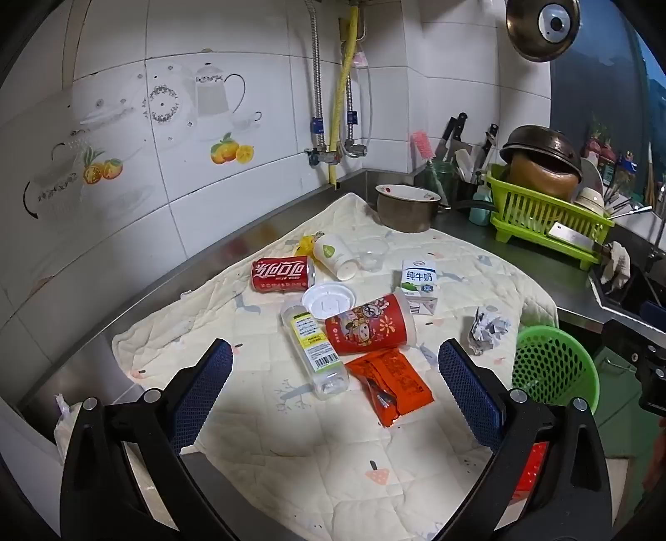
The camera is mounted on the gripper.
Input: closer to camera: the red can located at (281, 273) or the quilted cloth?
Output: quilted cloth
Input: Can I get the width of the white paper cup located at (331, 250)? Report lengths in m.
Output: 0.056
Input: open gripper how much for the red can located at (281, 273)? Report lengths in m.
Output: 0.061
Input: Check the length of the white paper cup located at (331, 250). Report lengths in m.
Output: 0.102
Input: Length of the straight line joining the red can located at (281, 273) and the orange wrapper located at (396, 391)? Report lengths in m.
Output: 0.276
